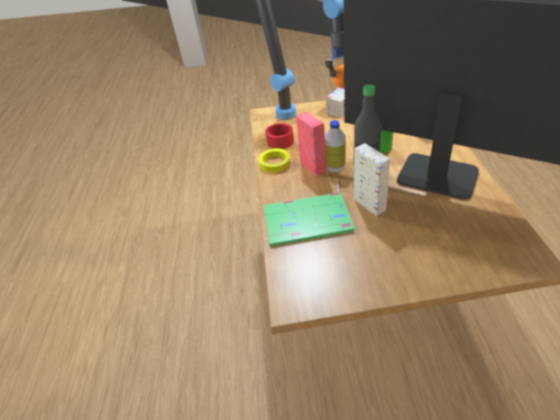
Let me know the depth of the box at column 371, row 178. No need to be exact.
Roughly 1.07 meters from the viewpoint.
The spot at pixel column 469, row 191 is how far from the camera? No need to be exact.
About 1.14 meters from the camera.
How much distance lies between the box at column 371, row 178 and the spot at pixel column 320, row 150, point to point? No need to be exact.
I'd say 0.23 meters.
